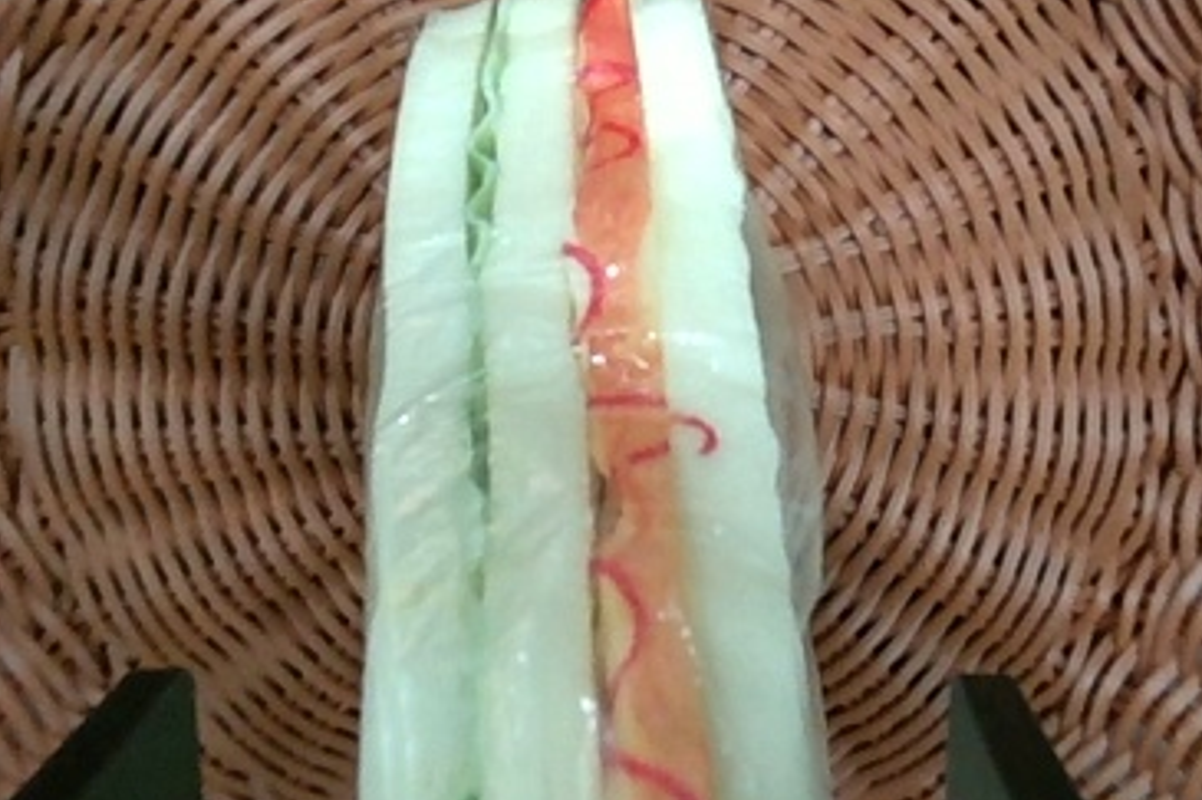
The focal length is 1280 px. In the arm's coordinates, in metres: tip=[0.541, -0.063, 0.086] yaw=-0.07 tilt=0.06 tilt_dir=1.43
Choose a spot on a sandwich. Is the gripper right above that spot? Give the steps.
Sandwich: pixel (591, 531)
Going straight down, the gripper lands at: (583, 692)
Offset right in the picture ≈ 0.003 m
Offset up in the picture ≈ 0.027 m
Picture right, in the arm's axes = (cos(yaw), sin(yaw)) = (cos(-0.07), sin(-0.07)) = (0.998, -0.070)
Picture up, in the arm's axes = (-sin(yaw), cos(yaw)) = (0.070, 0.998)
Move = offset right × picture right + offset up × picture up = 0.003 × (0.998, -0.070) + 0.027 × (0.070, 0.998) = (0.005, 0.027) m
Goal = tip + move = (0.541, -0.063) + (0.005, 0.027) = (0.546, -0.036) m
Distance to move = √(0.005² + 0.027²) = 0.027 m
Lined up (within 0.02 m)? 0.027 ≥ 0.02, so no
